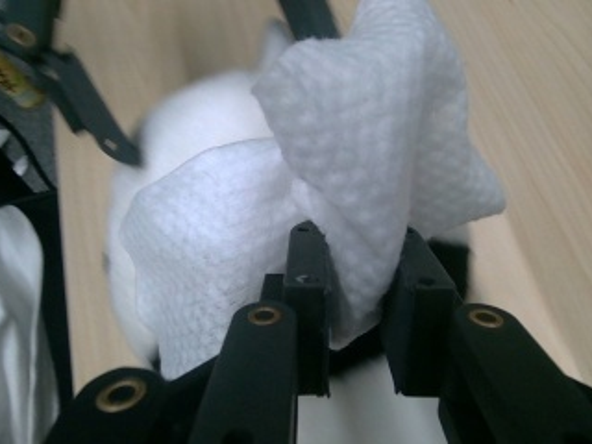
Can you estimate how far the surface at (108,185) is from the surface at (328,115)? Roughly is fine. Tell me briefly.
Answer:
About 22 centimeters.
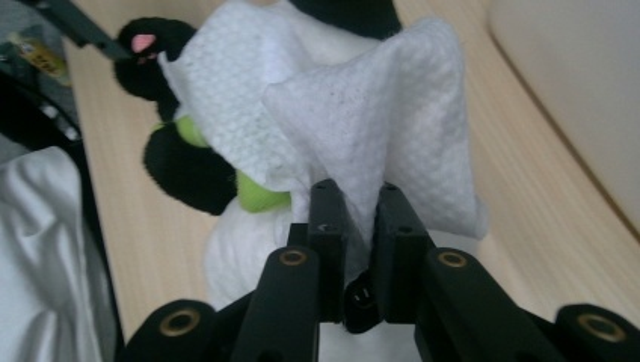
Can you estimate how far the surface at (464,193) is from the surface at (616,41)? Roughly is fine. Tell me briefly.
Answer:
About 15 centimeters.
